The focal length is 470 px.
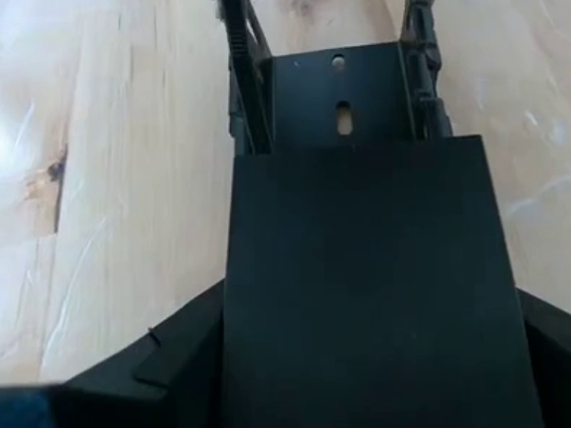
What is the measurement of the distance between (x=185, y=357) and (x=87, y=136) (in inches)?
5.69

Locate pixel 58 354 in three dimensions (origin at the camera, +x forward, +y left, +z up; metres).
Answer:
(0.146, 0.068, -0.043)

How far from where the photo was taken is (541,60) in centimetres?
15.2

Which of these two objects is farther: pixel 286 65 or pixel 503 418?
pixel 286 65

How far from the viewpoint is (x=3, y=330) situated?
155 millimetres

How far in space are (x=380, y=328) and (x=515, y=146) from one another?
9.4cm

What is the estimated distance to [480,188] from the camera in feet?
0.274

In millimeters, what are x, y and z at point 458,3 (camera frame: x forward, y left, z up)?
(172, -65, 79)

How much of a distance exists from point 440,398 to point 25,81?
21.7 centimetres

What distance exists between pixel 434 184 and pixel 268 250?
1.29 inches

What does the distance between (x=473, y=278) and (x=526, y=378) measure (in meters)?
0.017

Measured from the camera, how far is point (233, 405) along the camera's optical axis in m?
0.073

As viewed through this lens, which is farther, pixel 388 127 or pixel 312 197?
pixel 388 127

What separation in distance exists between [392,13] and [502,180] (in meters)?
0.083

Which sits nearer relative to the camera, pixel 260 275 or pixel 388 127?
pixel 260 275

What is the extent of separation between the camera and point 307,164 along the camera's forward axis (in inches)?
3.60

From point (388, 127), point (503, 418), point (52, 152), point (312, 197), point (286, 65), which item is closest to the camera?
point (503, 418)

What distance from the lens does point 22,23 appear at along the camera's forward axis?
0.774 feet

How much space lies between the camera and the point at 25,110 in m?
0.205

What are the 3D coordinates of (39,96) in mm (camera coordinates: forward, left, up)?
(207, 103, 50)

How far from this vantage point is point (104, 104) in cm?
19.4

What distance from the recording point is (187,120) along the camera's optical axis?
0.586ft

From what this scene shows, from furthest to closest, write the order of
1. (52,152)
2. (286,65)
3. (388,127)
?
(52,152), (286,65), (388,127)
